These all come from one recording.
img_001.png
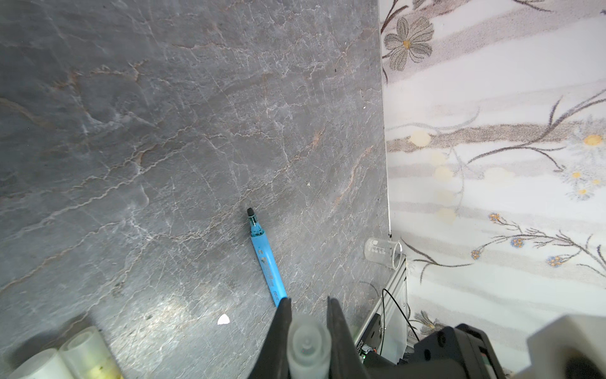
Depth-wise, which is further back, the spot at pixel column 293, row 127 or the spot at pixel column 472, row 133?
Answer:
The spot at pixel column 472, row 133
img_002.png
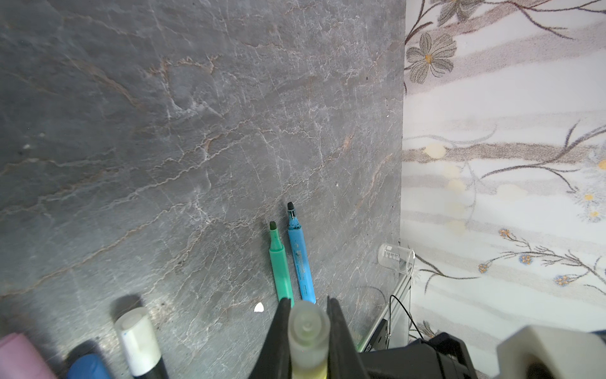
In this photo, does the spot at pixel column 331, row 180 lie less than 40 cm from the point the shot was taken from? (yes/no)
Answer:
Yes
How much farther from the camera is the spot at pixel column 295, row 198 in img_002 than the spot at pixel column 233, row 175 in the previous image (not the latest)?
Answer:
3.2 cm
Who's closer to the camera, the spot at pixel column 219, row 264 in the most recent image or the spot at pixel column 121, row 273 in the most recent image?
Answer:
The spot at pixel column 121, row 273 in the most recent image
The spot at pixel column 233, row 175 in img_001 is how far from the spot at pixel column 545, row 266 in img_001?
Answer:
Roughly 63.6 cm
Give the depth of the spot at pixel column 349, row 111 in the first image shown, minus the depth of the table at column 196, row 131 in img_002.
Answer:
20.6 cm
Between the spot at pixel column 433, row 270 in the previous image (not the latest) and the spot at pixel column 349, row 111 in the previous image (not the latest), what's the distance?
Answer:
Roughly 49.4 cm
